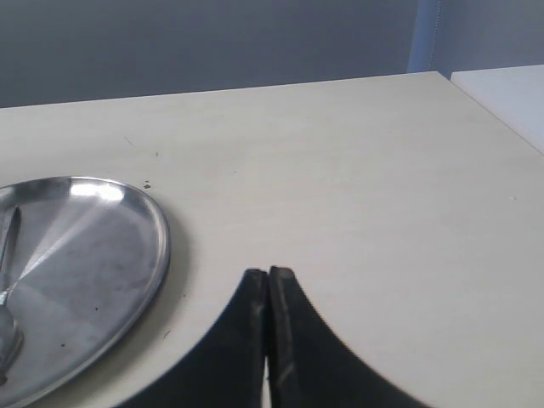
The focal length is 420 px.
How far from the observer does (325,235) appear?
37.7 centimetres

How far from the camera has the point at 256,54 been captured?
839 mm

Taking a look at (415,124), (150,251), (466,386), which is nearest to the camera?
(466,386)

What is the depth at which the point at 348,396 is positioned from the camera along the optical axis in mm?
62

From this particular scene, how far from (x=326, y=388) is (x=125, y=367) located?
26.2 centimetres

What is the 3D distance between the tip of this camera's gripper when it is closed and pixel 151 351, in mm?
210

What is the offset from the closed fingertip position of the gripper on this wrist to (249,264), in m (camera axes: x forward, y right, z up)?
(0.234, -0.018, -0.033)

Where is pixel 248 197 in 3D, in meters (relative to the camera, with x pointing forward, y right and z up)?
(0.428, -0.023, -0.010)

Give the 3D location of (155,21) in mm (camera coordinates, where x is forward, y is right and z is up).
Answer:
(780, -213, 307)

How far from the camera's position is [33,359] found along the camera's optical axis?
291 millimetres

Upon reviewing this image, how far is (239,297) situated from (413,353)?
0.752ft

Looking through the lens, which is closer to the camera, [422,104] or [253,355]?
[253,355]

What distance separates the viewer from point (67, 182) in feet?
1.42

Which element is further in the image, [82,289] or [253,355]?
[82,289]

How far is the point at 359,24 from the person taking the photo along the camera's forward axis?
2.771 ft

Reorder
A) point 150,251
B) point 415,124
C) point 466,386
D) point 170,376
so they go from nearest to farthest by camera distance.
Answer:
point 170,376, point 466,386, point 150,251, point 415,124

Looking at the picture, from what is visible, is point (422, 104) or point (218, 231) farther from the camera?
point (422, 104)

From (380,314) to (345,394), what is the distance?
264 millimetres

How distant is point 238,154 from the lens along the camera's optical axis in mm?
496

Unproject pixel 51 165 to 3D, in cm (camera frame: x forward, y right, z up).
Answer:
(49.6, -25.8, 2.6)

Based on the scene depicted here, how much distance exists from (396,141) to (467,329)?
0.841 feet

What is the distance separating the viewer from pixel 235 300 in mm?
96

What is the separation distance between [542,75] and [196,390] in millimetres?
705

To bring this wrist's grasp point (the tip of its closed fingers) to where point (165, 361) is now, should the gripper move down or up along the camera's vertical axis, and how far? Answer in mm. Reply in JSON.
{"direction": "down", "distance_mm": 87}

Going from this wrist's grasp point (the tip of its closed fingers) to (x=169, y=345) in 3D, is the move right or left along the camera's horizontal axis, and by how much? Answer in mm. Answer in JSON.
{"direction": "left", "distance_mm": 71}

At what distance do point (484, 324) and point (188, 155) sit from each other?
34.7cm

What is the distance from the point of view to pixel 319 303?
0.32 metres
